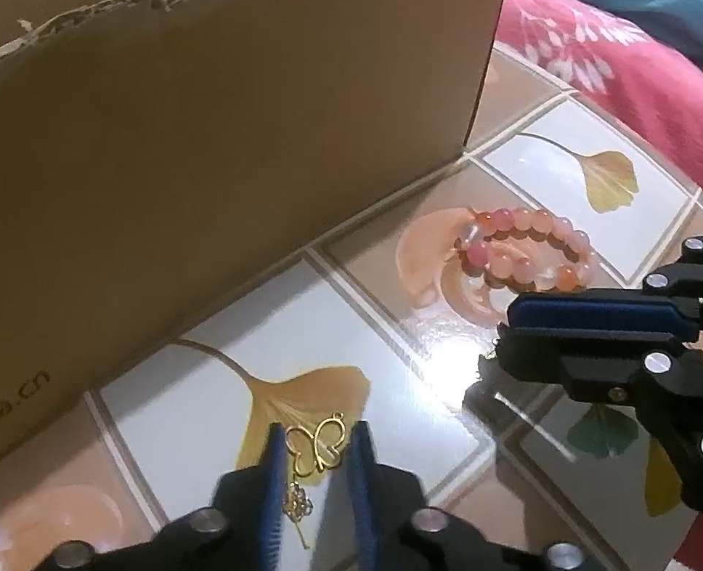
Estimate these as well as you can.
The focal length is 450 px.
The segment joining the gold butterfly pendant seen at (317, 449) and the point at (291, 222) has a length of 0.077 metres.
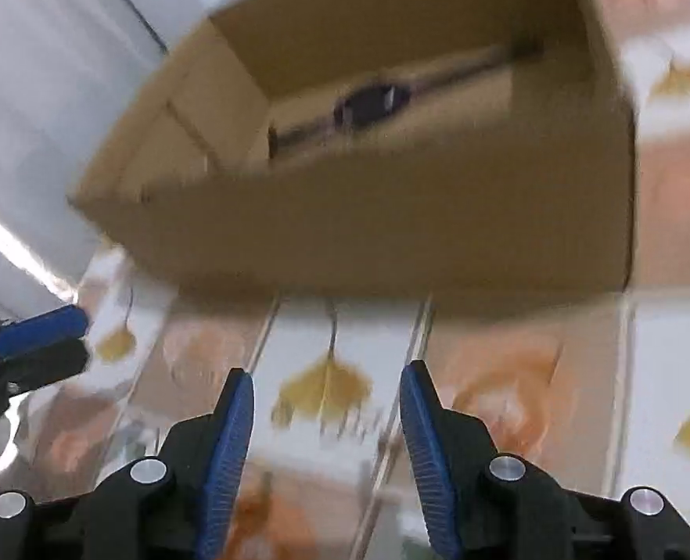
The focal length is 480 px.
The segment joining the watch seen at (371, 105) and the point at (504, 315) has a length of 0.189 metres.
